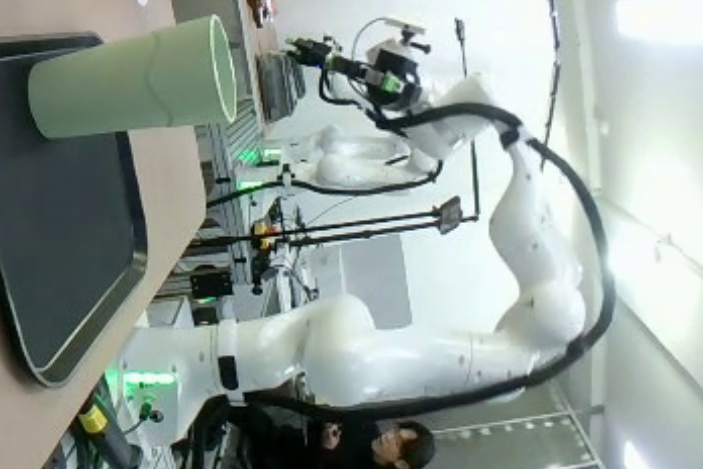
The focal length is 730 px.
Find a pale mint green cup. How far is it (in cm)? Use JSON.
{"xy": [170, 75], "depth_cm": 53.5}
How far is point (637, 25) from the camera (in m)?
3.054
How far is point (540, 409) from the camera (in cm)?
442.0
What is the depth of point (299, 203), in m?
2.772
